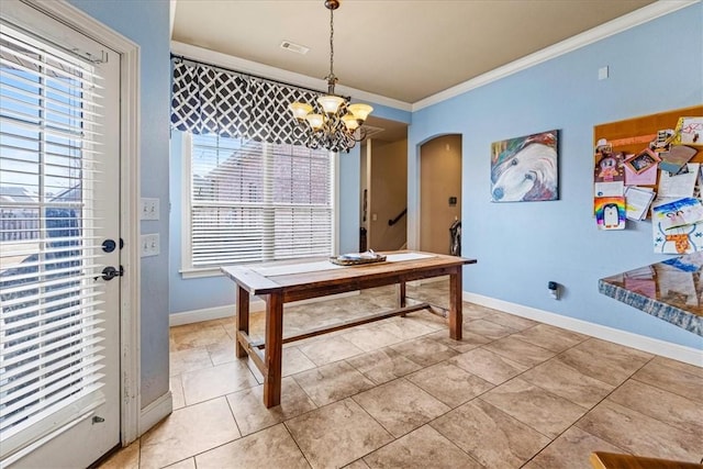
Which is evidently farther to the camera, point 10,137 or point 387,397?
point 387,397

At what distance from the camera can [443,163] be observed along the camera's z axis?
5863 mm

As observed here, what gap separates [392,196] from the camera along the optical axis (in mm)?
7383

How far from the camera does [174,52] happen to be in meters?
3.26

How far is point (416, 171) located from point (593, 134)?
2503 mm

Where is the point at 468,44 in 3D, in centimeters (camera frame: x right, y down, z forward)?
(123, -201, 331)

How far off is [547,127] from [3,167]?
14.0 feet

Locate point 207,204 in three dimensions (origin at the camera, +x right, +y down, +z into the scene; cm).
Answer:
(-165, -34, 359)

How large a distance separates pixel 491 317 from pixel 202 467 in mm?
3238

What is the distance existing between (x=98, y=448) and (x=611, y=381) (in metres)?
3.22

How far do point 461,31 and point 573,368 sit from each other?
319cm

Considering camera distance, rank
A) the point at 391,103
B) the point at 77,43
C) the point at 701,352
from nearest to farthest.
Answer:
the point at 77,43, the point at 701,352, the point at 391,103

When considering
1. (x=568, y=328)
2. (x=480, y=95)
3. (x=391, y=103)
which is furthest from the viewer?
(x=391, y=103)

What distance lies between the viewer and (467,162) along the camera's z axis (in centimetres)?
441

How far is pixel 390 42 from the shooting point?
3275mm

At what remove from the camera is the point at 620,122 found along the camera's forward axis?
115 inches

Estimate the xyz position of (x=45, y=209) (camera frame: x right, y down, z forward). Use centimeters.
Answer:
(-126, -10, 129)

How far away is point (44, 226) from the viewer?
1.29 metres

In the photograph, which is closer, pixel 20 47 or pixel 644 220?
pixel 20 47

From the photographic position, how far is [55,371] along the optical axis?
134 centimetres

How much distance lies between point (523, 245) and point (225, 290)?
3.59m

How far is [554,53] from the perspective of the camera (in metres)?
3.37

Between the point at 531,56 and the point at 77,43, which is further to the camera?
the point at 531,56
